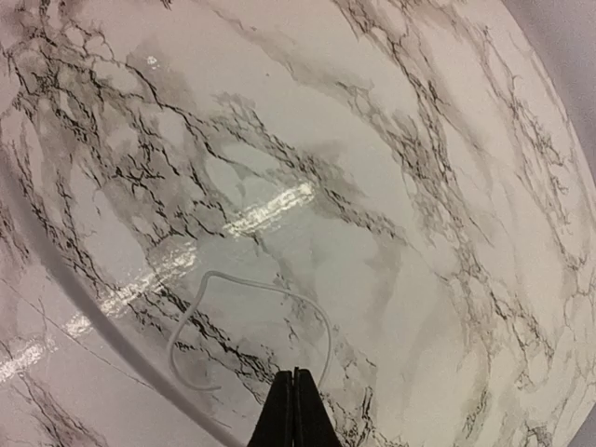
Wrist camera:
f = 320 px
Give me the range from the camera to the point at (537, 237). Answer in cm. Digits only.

20.6

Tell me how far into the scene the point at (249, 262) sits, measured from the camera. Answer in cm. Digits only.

15.4

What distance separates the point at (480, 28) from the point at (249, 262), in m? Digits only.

0.276

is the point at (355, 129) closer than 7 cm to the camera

no

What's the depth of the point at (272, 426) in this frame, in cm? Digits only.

6.3

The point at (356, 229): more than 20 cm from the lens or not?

no

